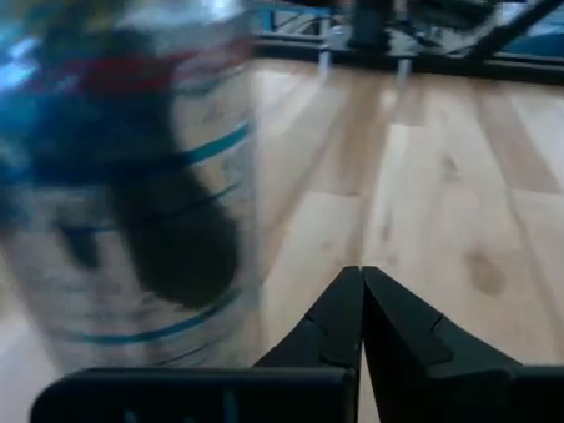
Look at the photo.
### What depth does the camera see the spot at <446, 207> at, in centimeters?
25.5cm.

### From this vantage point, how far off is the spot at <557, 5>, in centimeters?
44.6cm, roughly.

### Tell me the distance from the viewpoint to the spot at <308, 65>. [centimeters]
That's 55.1cm.

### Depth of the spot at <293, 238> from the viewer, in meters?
It's roughly 0.232m from the lens.

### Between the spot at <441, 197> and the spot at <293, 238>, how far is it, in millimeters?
I'd say 109mm.

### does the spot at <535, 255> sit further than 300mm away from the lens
No.

